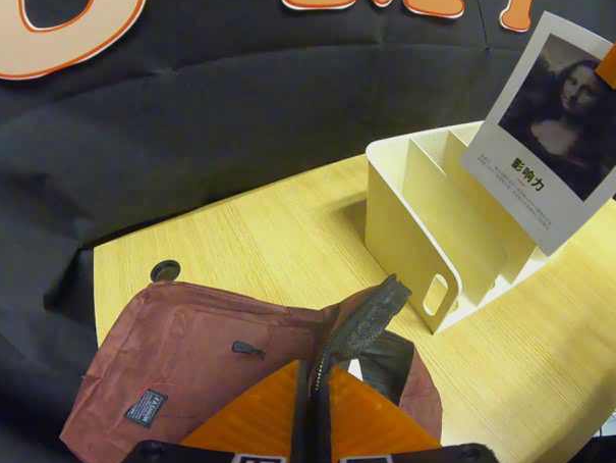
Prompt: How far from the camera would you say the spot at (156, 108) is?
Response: 39.2 cm

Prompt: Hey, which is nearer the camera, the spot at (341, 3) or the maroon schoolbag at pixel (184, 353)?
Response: the maroon schoolbag at pixel (184, 353)

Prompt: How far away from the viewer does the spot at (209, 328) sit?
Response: 32.8 cm

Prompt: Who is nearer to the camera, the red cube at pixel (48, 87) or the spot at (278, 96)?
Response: I can't answer that: there isn't a red cube in the photo.

